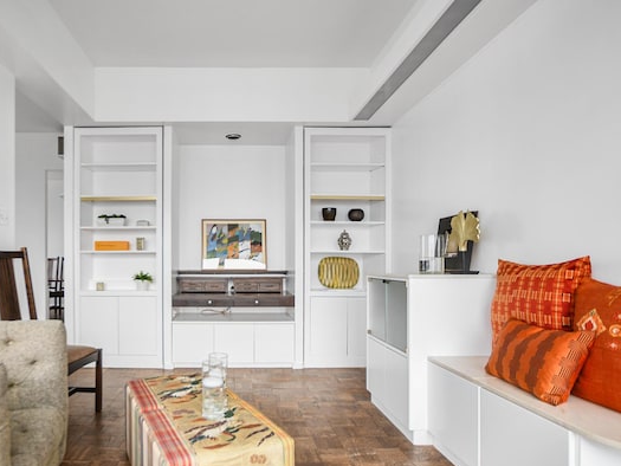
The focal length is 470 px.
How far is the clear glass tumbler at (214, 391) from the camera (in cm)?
203.9
